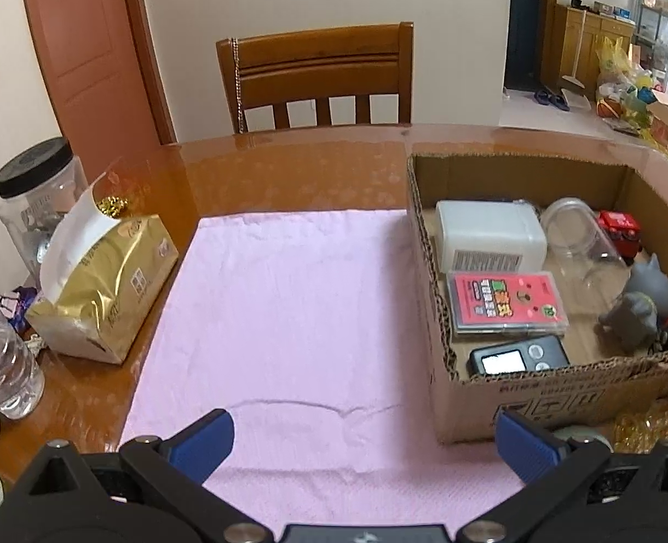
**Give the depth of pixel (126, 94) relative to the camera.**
Roughly 1698 mm

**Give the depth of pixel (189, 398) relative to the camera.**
Roughly 277 mm

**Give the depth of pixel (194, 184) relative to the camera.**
Roughly 518 mm

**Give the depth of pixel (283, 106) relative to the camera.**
Roughly 808 mm

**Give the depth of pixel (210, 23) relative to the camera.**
Roughly 1727 mm

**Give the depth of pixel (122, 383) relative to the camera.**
Roughly 292 mm

